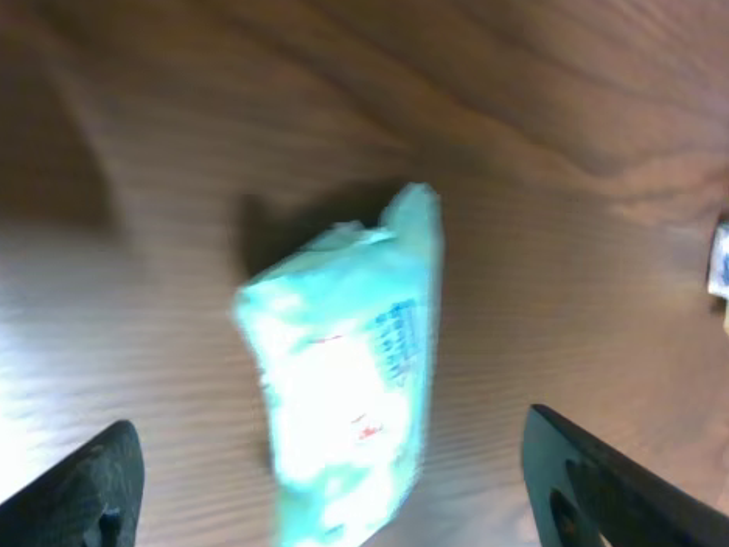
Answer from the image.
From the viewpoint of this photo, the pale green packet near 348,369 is 141 millimetres away.
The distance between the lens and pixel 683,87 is 277 millimetres.
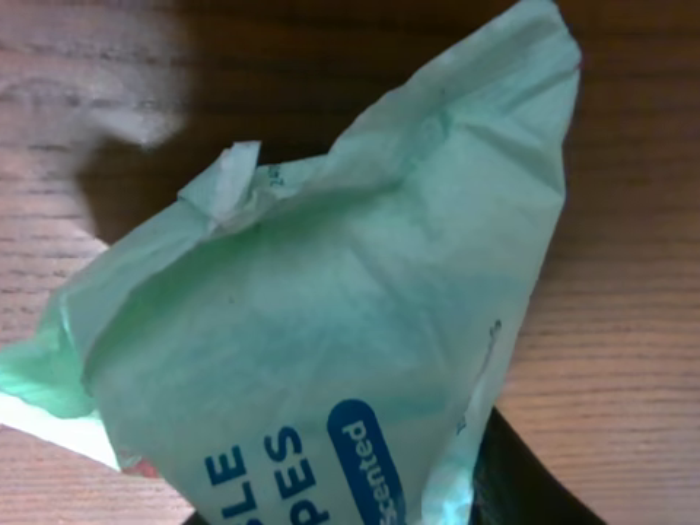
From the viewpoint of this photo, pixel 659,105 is 64 millimetres away.
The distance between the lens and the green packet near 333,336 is 63 millimetres.
